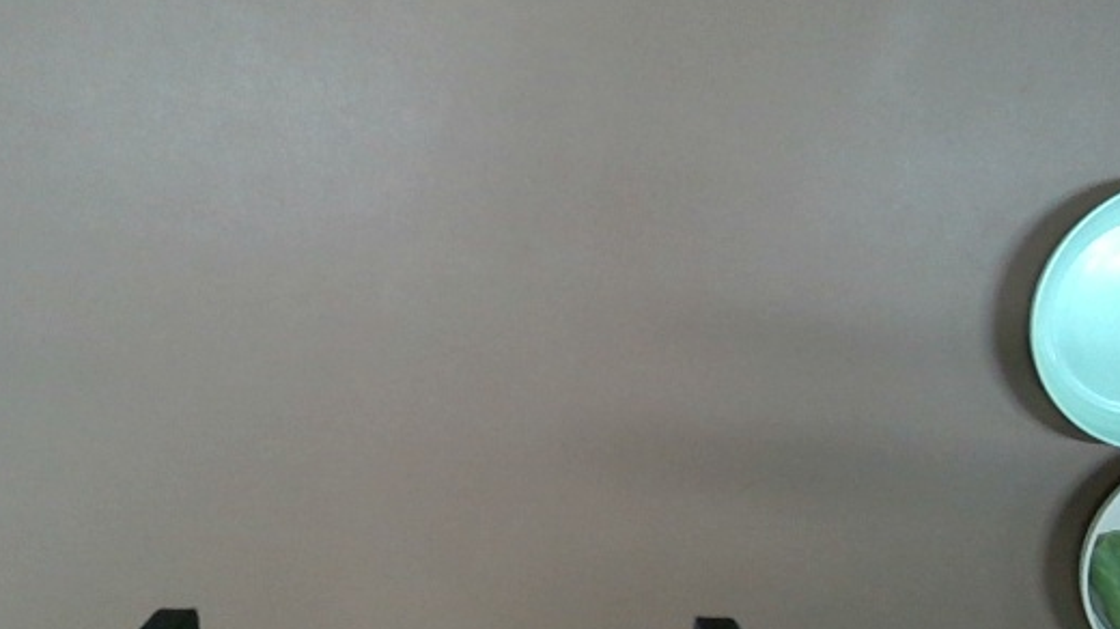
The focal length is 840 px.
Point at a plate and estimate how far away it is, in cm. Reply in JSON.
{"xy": [1108, 300], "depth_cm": 59.9}
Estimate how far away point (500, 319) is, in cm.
62.5
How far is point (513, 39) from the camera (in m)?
0.592
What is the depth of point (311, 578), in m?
0.664
